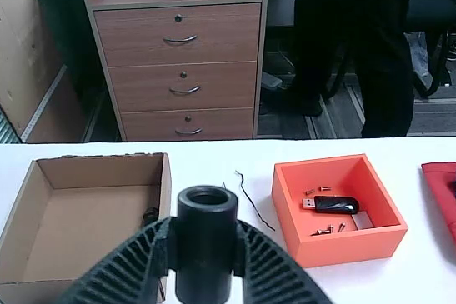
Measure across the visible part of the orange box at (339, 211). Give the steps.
Physical size ≈ 10.9 cm
Edge pixels: (332, 157), (346, 261)
Apparent size = √((346 - 332)² + (261 - 157)²) = 105 px
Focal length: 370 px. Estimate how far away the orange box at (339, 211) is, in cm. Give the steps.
Depth = focal length × physical size / apparent size = 370 × 10.9 / 105 = 38.4 cm
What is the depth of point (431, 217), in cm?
40.2
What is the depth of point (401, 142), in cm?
48.0
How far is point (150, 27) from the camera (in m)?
1.074
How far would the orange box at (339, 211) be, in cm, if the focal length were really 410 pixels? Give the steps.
Depth = focal length × physical size / apparent size = 410 × 10.9 / 105 = 42.6 cm
